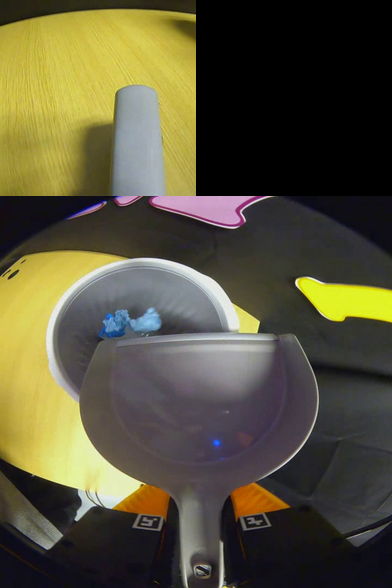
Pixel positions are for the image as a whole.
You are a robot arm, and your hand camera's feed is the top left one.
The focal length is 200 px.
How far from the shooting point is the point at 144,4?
0.508 m

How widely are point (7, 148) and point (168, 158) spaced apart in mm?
177

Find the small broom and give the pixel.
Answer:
(138, 169)

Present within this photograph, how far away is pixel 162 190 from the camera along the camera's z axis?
97mm

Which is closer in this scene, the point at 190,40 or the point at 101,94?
the point at 101,94

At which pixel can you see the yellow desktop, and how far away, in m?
[3,137], 0.205 m

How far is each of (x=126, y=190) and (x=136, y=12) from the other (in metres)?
0.531

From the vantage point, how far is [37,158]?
0.614 feet

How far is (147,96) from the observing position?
148 mm

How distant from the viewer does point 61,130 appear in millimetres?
213

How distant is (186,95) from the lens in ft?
0.881

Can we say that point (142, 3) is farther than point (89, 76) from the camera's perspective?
Yes

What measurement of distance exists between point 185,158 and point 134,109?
0.110 metres

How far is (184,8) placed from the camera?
0.537 meters

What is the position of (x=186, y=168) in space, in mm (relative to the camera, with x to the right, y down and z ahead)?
(94, 83, 184)

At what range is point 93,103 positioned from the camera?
0.245 metres

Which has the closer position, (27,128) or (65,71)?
(27,128)

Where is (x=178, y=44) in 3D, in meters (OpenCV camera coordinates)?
(0.160, -0.138, 0.388)

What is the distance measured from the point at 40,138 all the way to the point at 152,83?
0.175m
